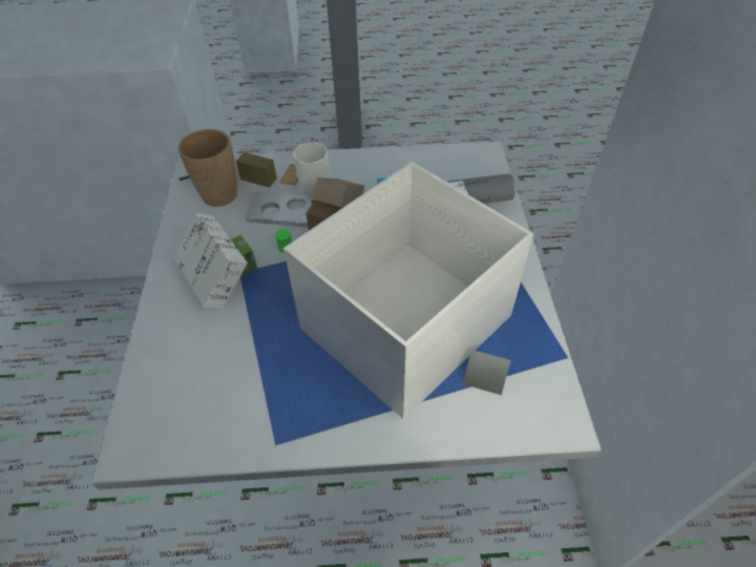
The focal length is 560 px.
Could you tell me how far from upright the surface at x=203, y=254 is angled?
41 deg.

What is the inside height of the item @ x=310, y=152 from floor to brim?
8.5 cm.

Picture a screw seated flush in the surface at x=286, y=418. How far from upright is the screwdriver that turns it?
0 deg.

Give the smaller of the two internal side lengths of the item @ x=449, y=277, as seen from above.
22.8 cm.

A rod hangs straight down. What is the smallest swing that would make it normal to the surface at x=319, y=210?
1 deg.

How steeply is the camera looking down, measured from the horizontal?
50 deg.

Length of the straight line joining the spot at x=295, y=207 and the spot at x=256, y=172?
11.7 cm.

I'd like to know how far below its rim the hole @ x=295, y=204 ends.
0.7 cm.

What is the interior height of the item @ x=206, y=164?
12.0 cm.

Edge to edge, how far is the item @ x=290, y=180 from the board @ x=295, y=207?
4.1 cm.

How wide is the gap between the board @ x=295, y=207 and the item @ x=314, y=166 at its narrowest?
1.1 cm.

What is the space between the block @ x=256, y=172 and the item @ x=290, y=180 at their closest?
1.3 cm.

